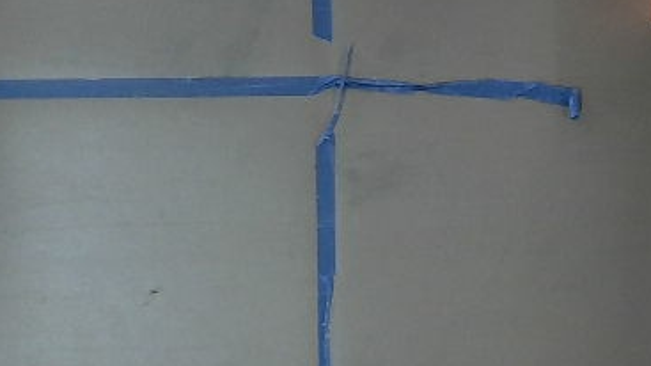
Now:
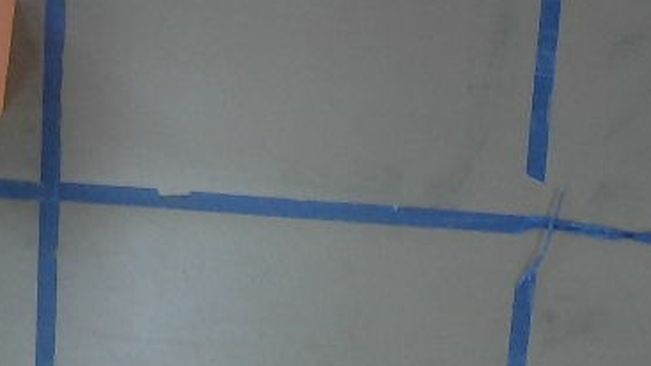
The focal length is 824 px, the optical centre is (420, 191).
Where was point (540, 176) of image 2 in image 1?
[327, 36]
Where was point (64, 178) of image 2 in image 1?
out of view
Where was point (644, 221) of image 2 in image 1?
[434, 72]
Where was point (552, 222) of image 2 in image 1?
[344, 81]
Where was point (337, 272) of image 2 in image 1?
[140, 149]
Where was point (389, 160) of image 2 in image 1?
[177, 33]
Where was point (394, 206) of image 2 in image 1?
[188, 78]
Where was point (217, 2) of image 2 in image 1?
out of view
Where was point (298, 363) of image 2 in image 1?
[113, 242]
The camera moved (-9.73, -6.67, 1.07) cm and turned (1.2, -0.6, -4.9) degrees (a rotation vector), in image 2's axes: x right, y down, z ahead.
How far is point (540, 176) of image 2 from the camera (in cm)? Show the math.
Match in image 1: (327, 36)
Lens distortion: small
Without the rotation = (327, 36) rotated by (-1.2, 0.6, 4.9) degrees = (349, 47)
Shift in x = 349 − 540 = -191 px
Pixels from centre = 349 − 420 = -71 px
Depth = (focal length × move right − pixels from centre × move ahead) ÷ shift = (824 × (-9.73) − (-71) × 1.07) ÷ (-191) = (-8017.52 − (-75.97)) ÷ (-191) = -7941.55 ÷ (-191) = 41.6 cm
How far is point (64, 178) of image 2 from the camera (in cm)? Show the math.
Match in image 1: out of view, so can't triangulate
Depth by eye ≈ 41.3 cm
